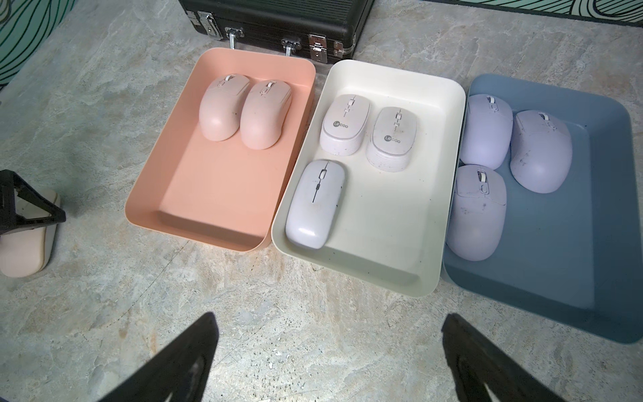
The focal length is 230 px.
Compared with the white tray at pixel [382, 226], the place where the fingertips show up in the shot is lower.
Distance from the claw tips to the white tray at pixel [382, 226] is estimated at 21.2 cm.
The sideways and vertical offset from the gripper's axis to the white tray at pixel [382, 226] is 7.3 cm right and 7.2 cm down.
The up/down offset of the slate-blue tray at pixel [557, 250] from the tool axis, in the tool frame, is 8.5 cm down.
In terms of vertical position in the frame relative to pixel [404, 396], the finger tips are further up.
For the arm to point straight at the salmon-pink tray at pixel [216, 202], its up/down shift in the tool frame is 5.8 cm down.
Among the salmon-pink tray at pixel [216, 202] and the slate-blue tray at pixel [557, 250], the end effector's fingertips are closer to the salmon-pink tray.
